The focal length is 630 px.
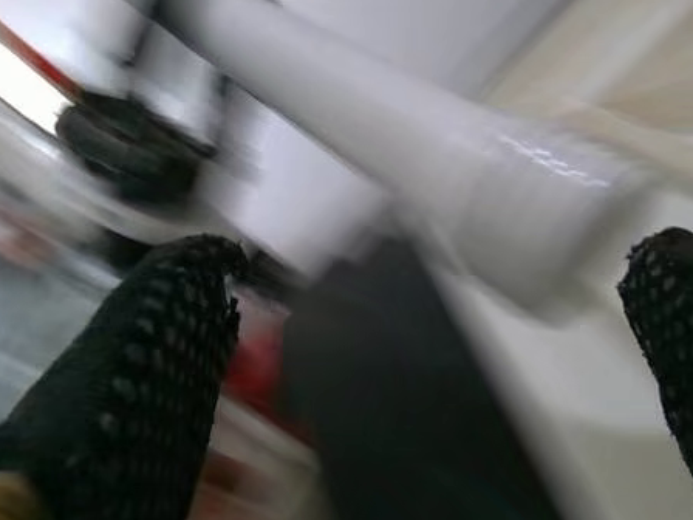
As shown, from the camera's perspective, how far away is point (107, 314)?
7.5 centimetres

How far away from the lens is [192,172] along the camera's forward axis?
1.109ft

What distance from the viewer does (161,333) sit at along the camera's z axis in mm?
73

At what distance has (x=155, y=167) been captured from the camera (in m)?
0.32

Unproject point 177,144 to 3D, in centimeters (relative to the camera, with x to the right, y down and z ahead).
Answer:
(-8.9, -6.1, 33.4)

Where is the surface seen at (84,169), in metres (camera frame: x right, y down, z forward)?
(-0.133, -0.046, 0.324)

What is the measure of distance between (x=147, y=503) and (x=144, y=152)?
0.914 ft

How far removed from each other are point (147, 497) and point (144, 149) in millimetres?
279

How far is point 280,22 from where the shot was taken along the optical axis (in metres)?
0.27

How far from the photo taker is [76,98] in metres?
0.32

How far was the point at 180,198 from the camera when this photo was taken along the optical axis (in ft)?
1.10

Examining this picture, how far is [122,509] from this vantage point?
0.06 meters

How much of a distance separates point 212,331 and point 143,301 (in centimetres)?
1.4

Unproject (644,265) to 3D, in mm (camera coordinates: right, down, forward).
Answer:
(44, 1, 90)

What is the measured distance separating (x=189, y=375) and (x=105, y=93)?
0.29 m

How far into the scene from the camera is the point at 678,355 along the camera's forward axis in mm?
82
